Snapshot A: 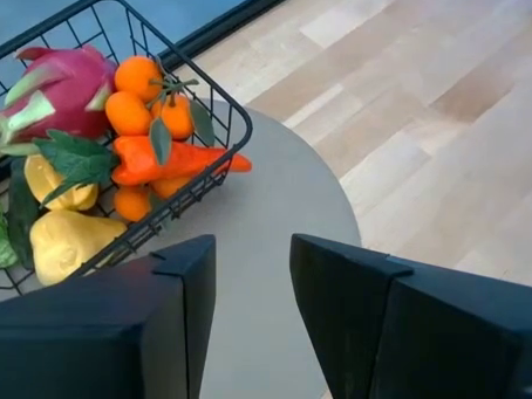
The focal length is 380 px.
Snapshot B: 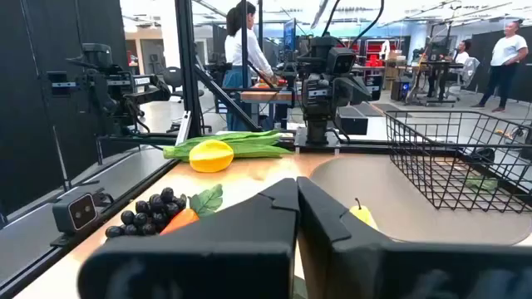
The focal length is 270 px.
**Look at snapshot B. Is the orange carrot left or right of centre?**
Left

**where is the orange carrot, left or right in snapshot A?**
Left

